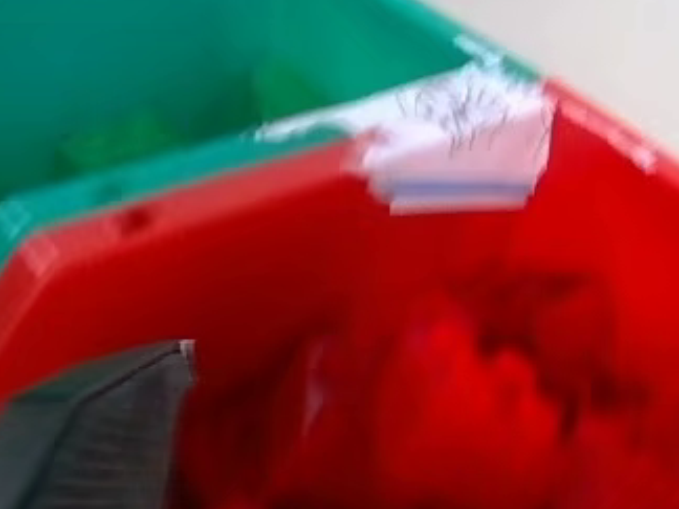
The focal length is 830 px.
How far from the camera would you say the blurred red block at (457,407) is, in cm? Roughly 15.9cm
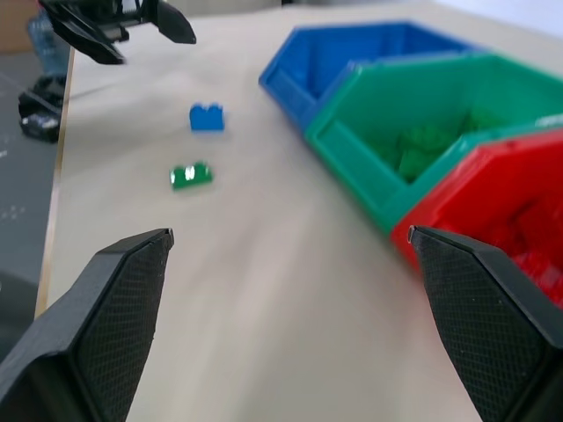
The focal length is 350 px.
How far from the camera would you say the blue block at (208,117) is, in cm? Roughly 33.6cm
